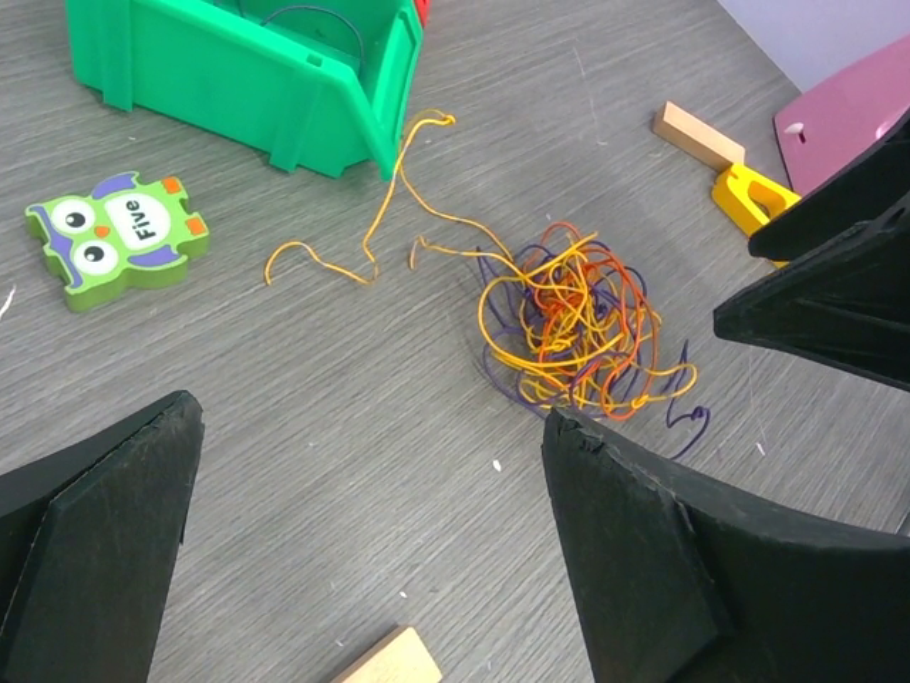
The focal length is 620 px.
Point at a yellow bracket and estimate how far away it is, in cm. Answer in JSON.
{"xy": [754, 199], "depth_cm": 47.8}
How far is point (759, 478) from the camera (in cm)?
36.7
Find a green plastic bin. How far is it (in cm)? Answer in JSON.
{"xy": [272, 84], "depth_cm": 29.7}
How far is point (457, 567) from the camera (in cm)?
28.5
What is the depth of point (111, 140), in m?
0.32
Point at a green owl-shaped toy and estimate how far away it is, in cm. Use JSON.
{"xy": [121, 235], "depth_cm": 27.7}
